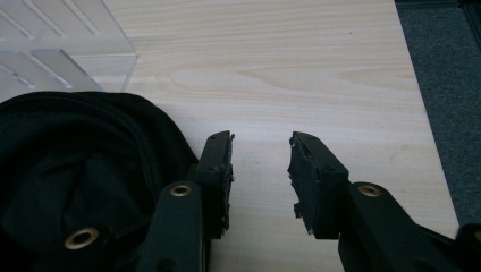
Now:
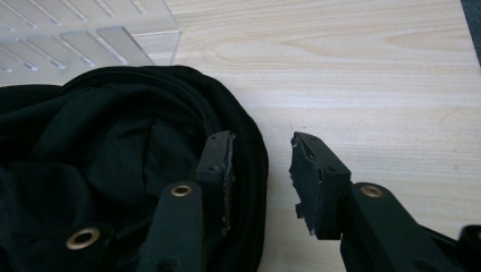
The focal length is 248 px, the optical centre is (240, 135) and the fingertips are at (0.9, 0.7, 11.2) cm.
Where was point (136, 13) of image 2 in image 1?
[88, 33]
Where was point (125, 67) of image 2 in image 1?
[60, 92]
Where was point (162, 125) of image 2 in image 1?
[99, 159]
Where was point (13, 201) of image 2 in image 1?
out of view
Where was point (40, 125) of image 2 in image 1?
out of view
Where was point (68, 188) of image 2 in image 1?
out of view
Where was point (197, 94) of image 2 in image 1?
[137, 129]
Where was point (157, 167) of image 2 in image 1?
[81, 210]
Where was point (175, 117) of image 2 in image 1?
[115, 150]
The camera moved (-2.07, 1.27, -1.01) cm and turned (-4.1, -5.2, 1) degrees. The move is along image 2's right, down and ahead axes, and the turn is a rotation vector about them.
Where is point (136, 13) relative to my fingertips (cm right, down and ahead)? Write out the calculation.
In image 1: (88, 33)
Lens distortion: small
Without the rotation = (88, 33) rotated by (4.1, 5.2, -1) degrees = (111, 20)
Disparity in x = 111 - 136 = -25 px
Pixels from centre = 111 - 240 = -129 px
Depth = (focal length * move right - pixels from centre * move ahead) / disparity = (248 * (-2.07) - (-129) * (-1.01)) / (-25) = (-513.36 - 130.29) / (-25) = -643.65 / (-25) = 25.7 cm
Right of the camera ≈ -10.8 cm
Down from the camera ≈ -12.9 cm
From the fingertips = (right, down, depth) - fingertips = (-10.8, -12.9, 25.7) - (0.9, 0.7, 11.2) = (-11.7, -13.6, 14.5) cm
Is that point where the fingertips would close? no
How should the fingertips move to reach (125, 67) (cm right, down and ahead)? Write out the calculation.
In image 1: (60, 92)
Lens distortion: small
Without the rotation = (60, 92) rotated by (4.1, 5.2, -1) degrees = (89, 79)
Disparity in x = 89 - 125 = -36 px
Pixels from centre = 89 - 240 = -151 px
Depth = (focal length * move right - pixels from centre * move ahead) / disparity = (248 * (-2.07) - (-151) * (-1.01)) / (-36) = (-513.36 - 152.51) / (-36) = -665.87 / (-36) = 18.5 cm
Right of the camera = (x - centre x) * depth / focal length = (125 - 240) * 18.5 / 248 = -8.6 cm
Down from the camera = (y - centre y) * depth / focal length = (67 - 135) * 18.5 / 248 = -5.1 cm
From the fingertips = (right, down, depth) - fingertips = (-8.6, -5.1, 18.5) - (0.9, 0.7, 11.2) = (-9.5, -5.8, 7.3) cm
Is that point where the fingertips would close? no
